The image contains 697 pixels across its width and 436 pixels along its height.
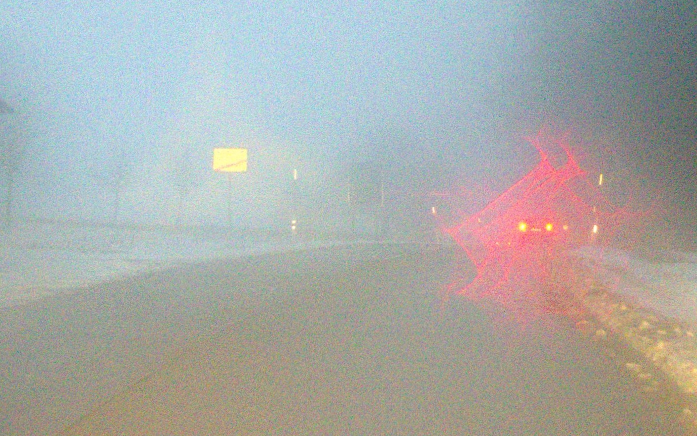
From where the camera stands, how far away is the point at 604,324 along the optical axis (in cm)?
1752

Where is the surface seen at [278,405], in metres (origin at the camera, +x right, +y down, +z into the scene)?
(-0.46, 1.22, 11.37)

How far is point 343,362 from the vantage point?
14.1 metres

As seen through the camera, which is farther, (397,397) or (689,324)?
(689,324)

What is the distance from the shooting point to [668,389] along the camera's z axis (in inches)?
483

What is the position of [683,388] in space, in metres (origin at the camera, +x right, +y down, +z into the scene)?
(2.30, 1.16, 11.86)

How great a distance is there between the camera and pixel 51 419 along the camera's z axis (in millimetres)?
10900

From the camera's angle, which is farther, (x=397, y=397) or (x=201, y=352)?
(x=201, y=352)

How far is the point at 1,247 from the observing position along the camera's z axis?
26341 millimetres

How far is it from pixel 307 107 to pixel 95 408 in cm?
3415

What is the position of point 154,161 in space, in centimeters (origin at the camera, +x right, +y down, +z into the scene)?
(-504, -145, 4480)

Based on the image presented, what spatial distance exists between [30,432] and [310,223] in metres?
42.1

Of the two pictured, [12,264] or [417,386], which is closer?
[417,386]

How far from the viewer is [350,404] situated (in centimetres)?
1145

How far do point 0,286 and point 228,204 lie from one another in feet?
70.4

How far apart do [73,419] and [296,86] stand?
34.6m

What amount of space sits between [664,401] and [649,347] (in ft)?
7.81

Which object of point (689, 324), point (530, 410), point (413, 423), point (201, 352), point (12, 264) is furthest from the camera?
point (12, 264)

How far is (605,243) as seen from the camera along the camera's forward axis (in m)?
51.3

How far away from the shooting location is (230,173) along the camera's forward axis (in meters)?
45.0

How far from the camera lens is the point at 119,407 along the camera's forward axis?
1120 centimetres

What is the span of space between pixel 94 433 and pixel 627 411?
343 cm

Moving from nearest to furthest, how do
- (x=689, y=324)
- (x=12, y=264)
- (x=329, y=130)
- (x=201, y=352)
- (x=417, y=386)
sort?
(x=417, y=386), (x=201, y=352), (x=689, y=324), (x=12, y=264), (x=329, y=130)
